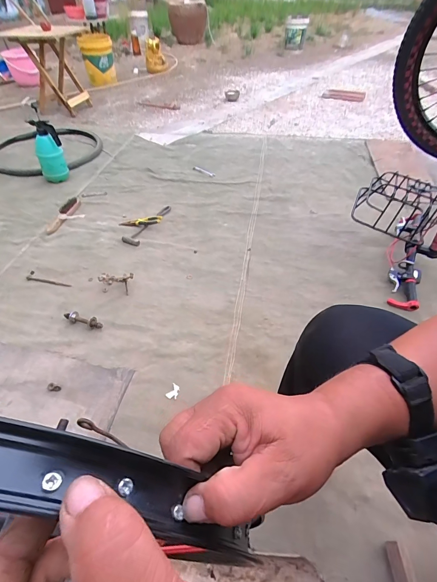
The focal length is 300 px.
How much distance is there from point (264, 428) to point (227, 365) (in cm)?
64.6

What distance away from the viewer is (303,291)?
3.303ft

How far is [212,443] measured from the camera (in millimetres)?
181

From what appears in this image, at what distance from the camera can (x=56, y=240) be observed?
1221mm

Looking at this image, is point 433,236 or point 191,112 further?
point 191,112

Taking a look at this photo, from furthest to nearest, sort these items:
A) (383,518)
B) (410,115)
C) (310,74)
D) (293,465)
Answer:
(310,74) → (410,115) → (383,518) → (293,465)

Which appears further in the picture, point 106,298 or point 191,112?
point 191,112

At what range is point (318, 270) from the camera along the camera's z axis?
1081 mm

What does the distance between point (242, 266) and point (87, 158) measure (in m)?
1.23

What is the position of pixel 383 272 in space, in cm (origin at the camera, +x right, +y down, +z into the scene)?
(57.5, -6.3, 104.5)

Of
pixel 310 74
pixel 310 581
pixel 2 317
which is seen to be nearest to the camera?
pixel 310 581

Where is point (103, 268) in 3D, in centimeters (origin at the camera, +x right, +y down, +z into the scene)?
(-42.7, -8.4, 111.1)

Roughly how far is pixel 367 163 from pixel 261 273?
0.96m

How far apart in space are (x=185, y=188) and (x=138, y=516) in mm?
1533

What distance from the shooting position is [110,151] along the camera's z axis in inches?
70.78

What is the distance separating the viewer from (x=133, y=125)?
2.20m

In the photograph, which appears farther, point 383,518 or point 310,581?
point 383,518

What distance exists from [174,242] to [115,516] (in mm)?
1159

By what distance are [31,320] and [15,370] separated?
0.18 m

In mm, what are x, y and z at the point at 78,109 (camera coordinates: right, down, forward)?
(-1113, -1436, 2379)

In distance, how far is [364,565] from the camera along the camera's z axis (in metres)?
0.56

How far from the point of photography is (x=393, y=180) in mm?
954

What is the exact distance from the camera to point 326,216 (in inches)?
50.39
